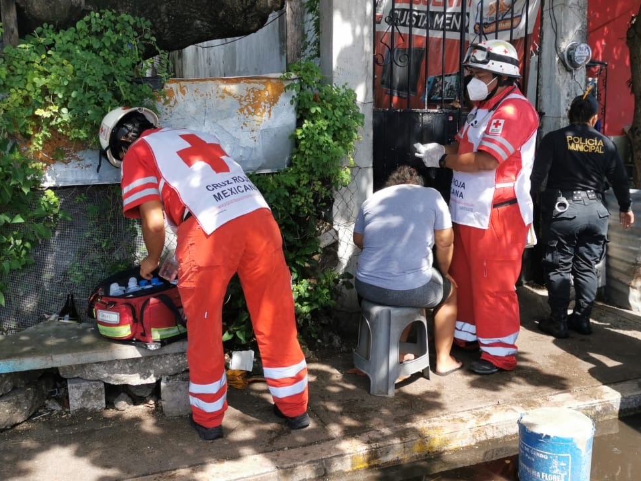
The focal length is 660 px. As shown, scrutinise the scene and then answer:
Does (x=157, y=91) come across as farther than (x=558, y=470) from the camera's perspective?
Yes

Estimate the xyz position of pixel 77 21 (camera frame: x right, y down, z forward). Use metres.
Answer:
(-1.57, -1.41, 4.33)

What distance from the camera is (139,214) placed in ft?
12.5

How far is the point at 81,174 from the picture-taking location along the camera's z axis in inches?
173

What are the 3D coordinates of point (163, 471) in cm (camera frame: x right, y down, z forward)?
(-81, 120, 346)

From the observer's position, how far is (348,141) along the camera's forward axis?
15.9 ft

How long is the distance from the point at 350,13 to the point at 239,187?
2.00m

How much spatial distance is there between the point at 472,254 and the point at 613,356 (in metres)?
1.40

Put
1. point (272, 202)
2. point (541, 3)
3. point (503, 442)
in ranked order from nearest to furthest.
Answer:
1. point (503, 442)
2. point (272, 202)
3. point (541, 3)

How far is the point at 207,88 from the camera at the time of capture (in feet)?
15.3

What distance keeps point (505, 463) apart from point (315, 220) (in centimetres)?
212

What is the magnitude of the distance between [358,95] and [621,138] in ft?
22.5

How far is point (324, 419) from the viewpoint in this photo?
4.02 meters

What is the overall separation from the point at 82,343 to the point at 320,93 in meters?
2.37

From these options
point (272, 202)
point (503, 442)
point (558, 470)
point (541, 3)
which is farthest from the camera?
point (541, 3)

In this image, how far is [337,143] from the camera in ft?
15.7

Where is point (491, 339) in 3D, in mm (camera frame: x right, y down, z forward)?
(1208, 697, 4667)

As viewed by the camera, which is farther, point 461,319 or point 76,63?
point 461,319

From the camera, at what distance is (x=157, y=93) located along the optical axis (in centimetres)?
440

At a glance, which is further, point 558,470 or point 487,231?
point 487,231

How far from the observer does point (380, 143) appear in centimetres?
547

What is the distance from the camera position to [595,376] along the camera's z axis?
459 cm

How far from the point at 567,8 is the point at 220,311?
173 inches
